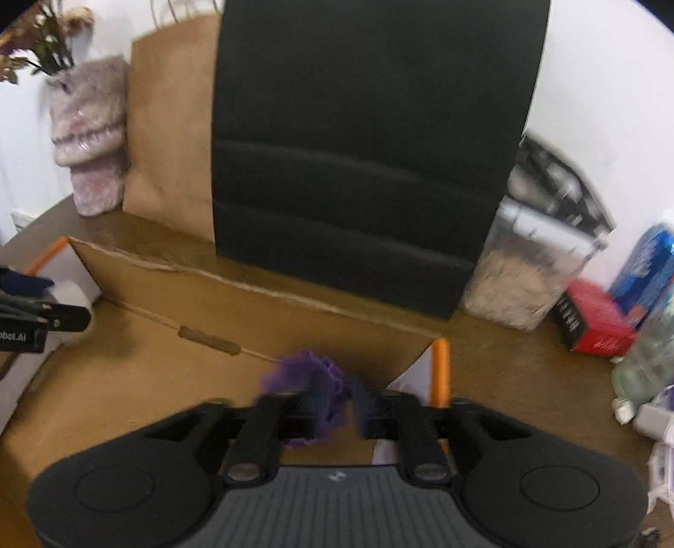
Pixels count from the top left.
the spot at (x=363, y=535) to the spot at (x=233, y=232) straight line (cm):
31.2
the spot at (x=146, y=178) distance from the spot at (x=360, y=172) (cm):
30.8
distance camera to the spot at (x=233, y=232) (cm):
31.6
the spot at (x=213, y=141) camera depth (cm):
26.6
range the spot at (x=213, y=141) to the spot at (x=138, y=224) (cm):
19.8
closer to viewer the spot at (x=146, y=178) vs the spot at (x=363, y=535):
spot at (x=363, y=535)
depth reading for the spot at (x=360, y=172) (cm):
24.3
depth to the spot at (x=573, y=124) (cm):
24.2
